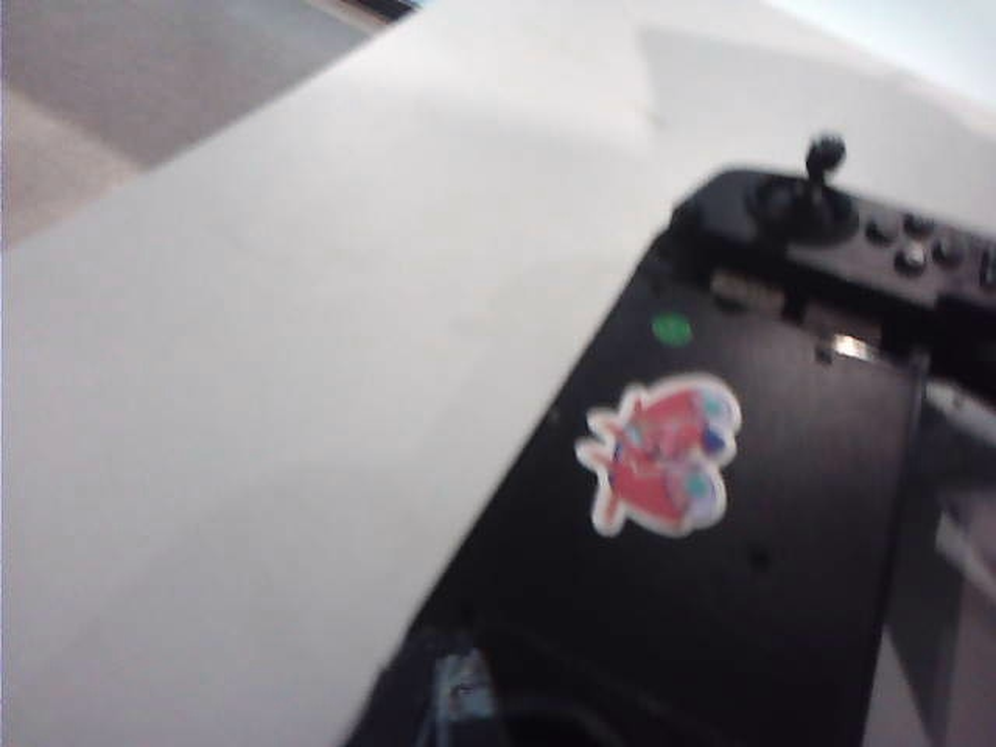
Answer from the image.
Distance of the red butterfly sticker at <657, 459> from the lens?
161 mm
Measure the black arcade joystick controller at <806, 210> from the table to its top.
63 mm
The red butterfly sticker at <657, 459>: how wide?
37 mm
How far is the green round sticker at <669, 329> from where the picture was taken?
187 mm
